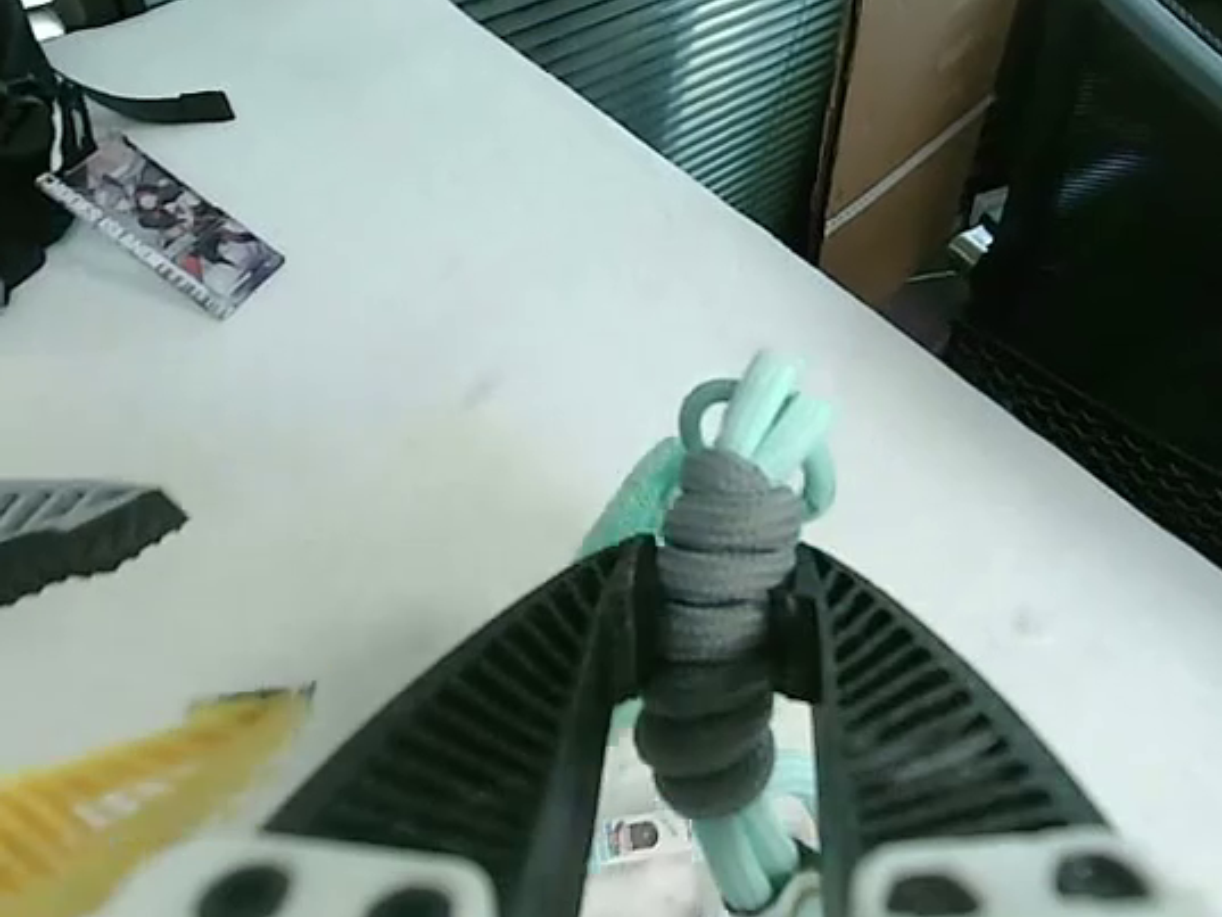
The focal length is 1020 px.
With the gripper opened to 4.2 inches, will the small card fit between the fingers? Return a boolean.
True

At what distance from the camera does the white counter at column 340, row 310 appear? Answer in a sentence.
The scene depth at the white counter is 20.0 inches.

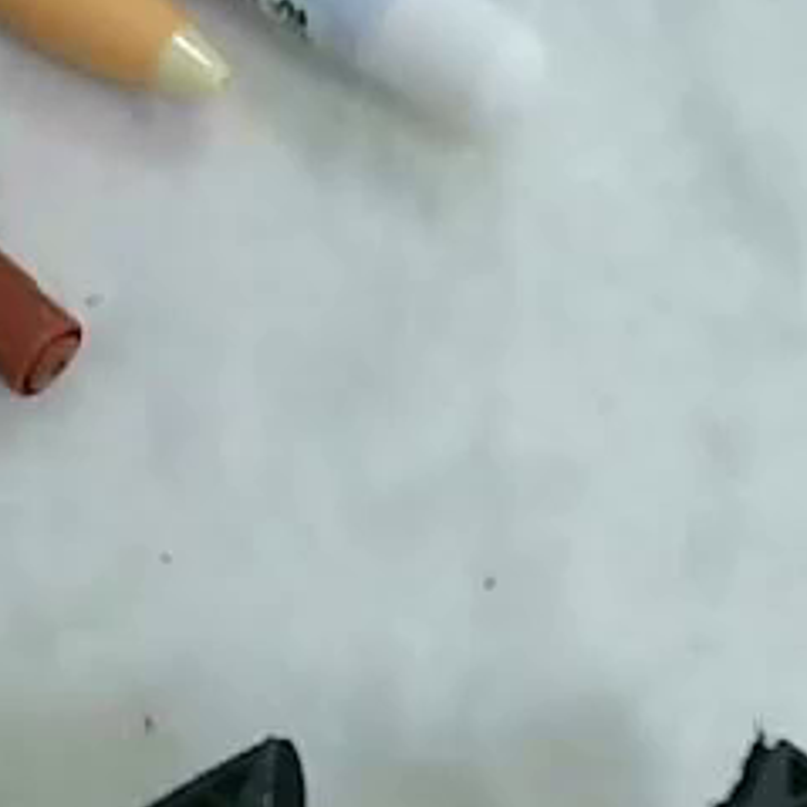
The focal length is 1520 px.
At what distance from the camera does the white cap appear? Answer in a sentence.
The scene depth at the white cap is 6.3 inches.

